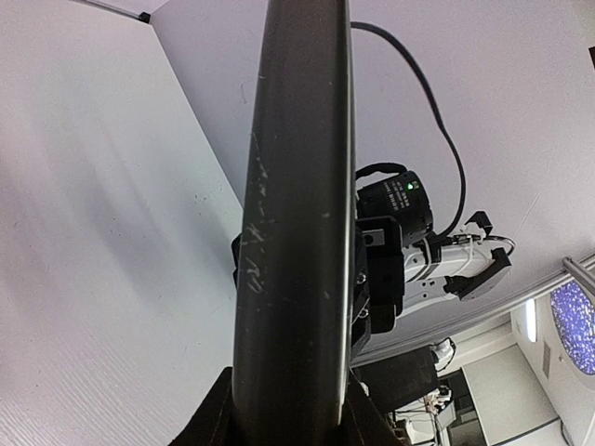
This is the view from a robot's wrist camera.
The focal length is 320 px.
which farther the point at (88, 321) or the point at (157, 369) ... the point at (157, 369)
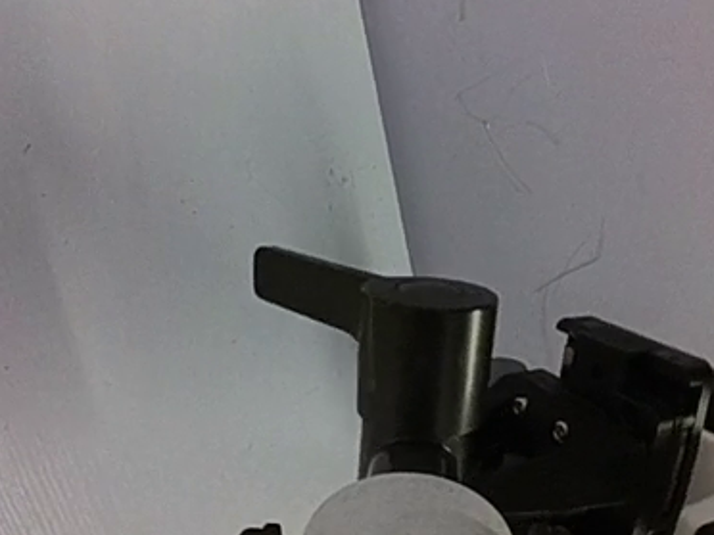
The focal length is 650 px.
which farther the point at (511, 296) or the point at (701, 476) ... the point at (511, 296)
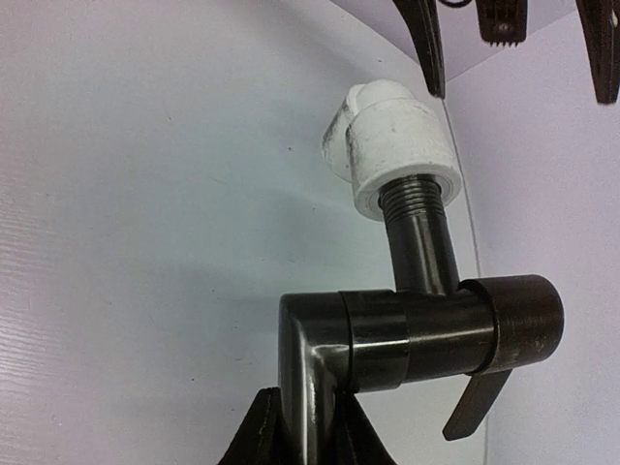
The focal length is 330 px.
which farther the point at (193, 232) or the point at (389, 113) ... the point at (193, 232)
